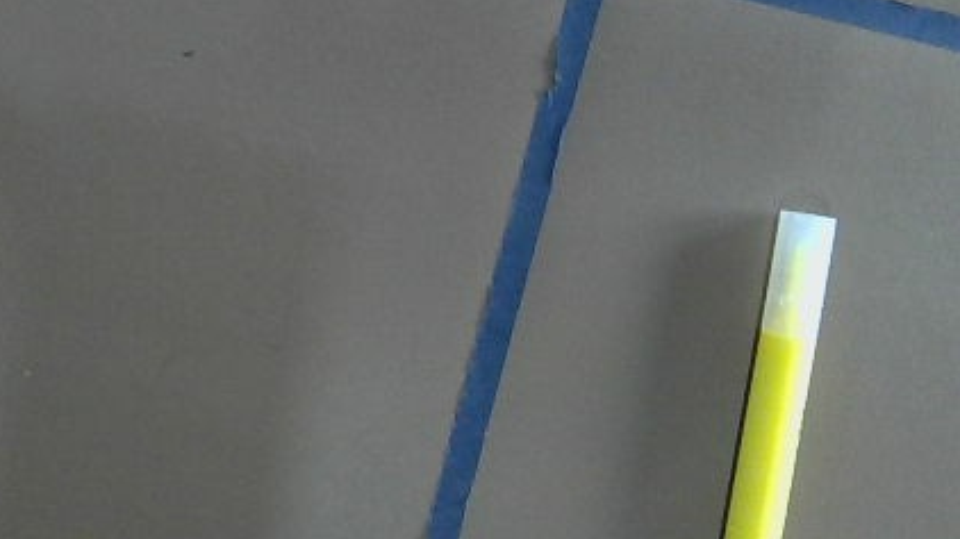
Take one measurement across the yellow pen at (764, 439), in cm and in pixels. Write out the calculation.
True span: about 1.6 cm
Edge pixels: (741, 435), (797, 445)
Apparent span = sqrt((797 - 741)^2 + (445 - 435)^2) = 57 px
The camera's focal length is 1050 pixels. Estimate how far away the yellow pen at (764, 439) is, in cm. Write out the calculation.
Distance = focal length * true span / apparent span = 1050 * 1.6 / 57 = 29.5 cm
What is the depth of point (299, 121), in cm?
31.3
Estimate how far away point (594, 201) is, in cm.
31.2
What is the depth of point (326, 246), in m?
0.314
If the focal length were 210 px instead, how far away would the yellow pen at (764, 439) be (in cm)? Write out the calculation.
Distance = focal length * true span / apparent span = 210 * 1.6 / 57 = 5.9 cm
